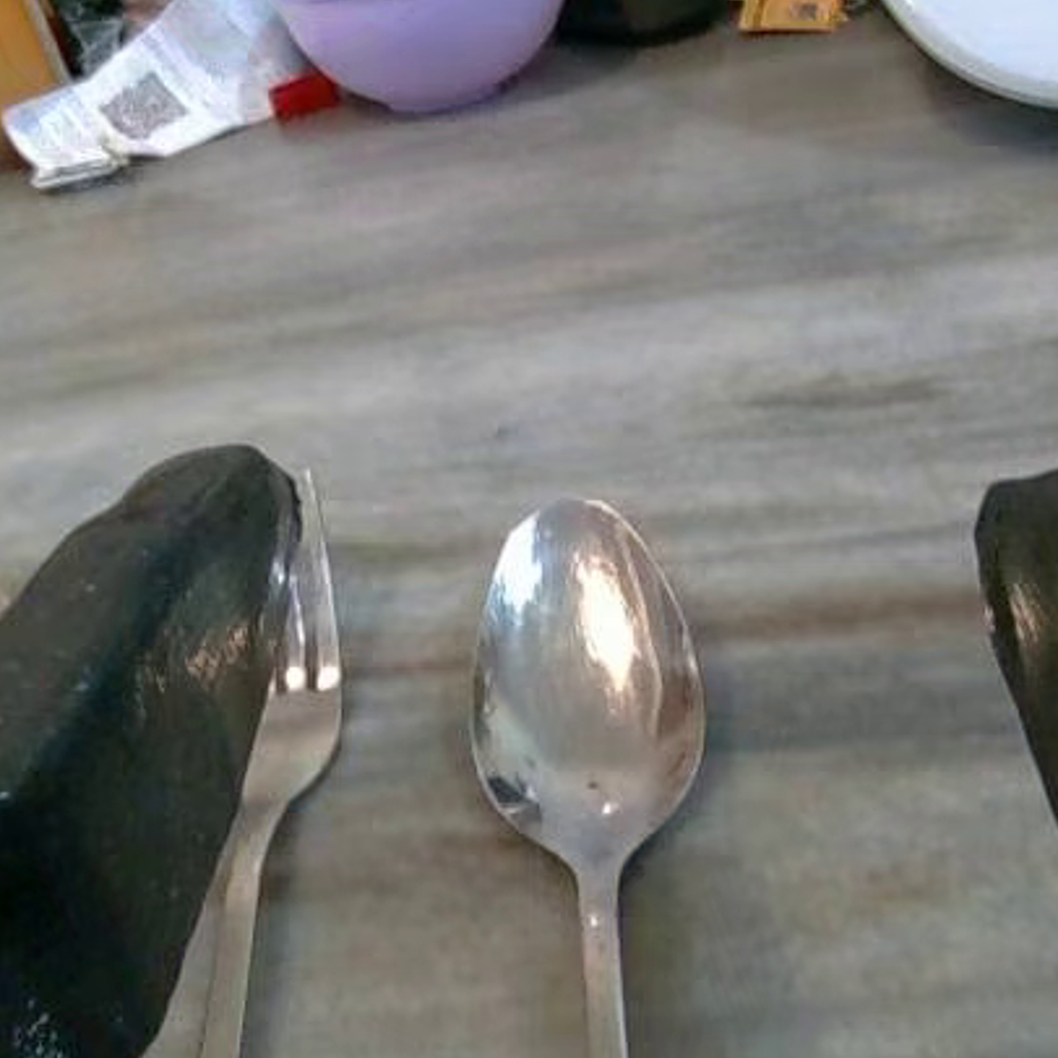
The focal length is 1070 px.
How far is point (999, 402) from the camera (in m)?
0.238
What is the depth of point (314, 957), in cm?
15.8
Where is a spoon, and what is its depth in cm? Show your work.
Location: (590, 684)
Edges: (587, 501), (587, 1028)
Size in pixels = 1028 - 501 = 527 px
Actual size ≈ 8.8 cm
Depth = focal length × actual size / size in pixels = 1070 × 8.8 / 527 = 17.9 cm
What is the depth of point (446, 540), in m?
0.231
